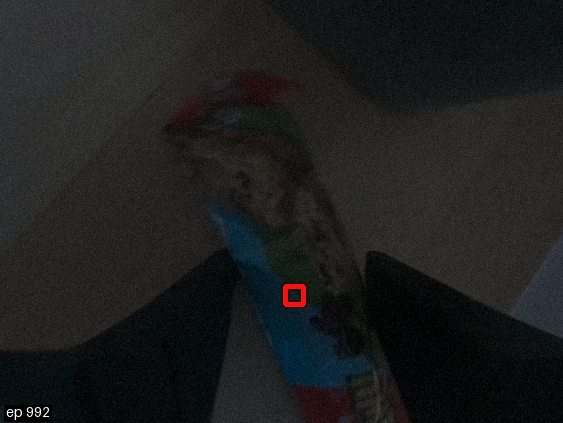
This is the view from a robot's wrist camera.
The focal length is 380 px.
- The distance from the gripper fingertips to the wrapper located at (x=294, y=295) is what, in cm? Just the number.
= 2.0
